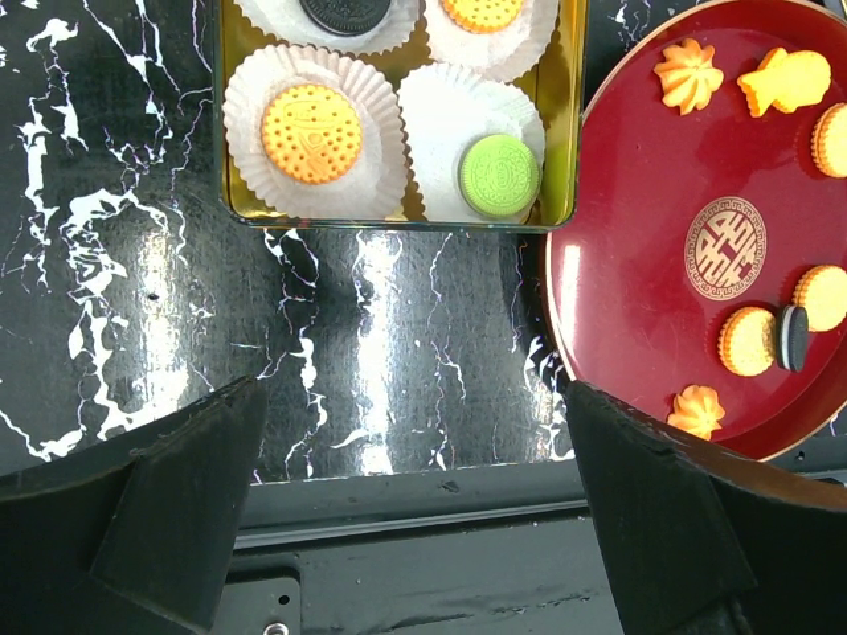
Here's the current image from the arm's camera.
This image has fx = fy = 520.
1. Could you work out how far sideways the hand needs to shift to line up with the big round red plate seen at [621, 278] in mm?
127 mm to the right to line up with the big round red plate.
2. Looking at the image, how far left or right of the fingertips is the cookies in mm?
225 mm to the right or so.
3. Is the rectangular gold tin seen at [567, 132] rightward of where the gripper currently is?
Yes.
